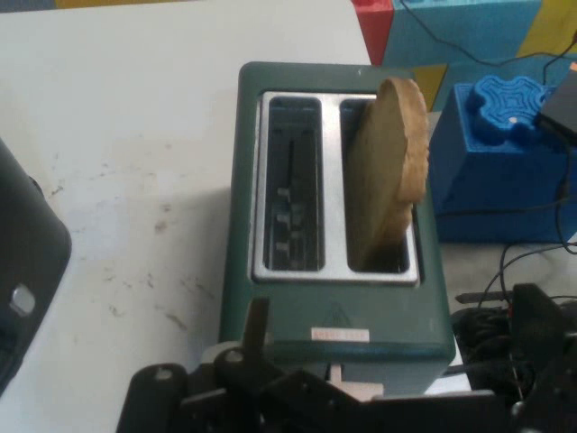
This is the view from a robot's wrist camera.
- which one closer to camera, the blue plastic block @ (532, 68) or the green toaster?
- From the camera's viewpoint, the closer of the blue plastic block @ (532, 68) and the green toaster is the green toaster.
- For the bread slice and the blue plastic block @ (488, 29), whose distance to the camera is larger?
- From the camera's viewpoint, the farther of the bread slice and the blue plastic block @ (488, 29) is the blue plastic block.
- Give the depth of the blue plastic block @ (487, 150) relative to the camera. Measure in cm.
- The blue plastic block @ (487, 150) has a depth from the camera of 86.3 centimeters.
